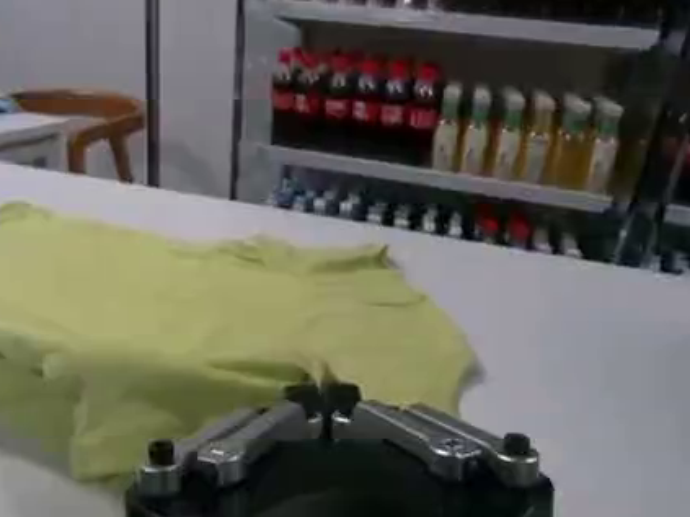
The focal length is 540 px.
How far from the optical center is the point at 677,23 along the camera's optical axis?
1143mm

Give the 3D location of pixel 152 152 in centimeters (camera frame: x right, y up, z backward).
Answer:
(-78.1, 42.7, -215.2)

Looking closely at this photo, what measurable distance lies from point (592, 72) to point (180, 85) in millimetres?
1418

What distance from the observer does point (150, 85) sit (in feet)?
6.789

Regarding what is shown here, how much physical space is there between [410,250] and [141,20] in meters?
1.846

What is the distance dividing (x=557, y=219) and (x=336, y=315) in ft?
4.019

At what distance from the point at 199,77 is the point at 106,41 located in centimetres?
41.9

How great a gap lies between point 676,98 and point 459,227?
54.5cm

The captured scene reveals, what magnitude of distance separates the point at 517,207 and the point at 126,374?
141.7 centimetres

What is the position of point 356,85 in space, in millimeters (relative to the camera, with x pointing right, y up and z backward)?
(26, 432, -1379)

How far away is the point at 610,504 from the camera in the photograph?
11.61 inches

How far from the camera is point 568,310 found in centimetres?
52.5

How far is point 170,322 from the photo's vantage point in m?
0.417

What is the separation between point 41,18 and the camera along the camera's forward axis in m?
2.109

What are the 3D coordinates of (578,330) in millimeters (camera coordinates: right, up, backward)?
(206, -64, -490)

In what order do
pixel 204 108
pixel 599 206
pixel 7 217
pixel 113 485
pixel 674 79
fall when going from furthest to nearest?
pixel 204 108, pixel 599 206, pixel 674 79, pixel 7 217, pixel 113 485

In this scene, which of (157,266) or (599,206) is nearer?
(157,266)

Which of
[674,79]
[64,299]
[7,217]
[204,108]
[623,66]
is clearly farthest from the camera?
[204,108]

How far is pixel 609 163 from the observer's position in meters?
1.307

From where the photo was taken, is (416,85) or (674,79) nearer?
(674,79)

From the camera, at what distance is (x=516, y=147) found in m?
1.336

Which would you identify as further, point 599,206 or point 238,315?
point 599,206

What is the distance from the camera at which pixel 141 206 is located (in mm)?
673
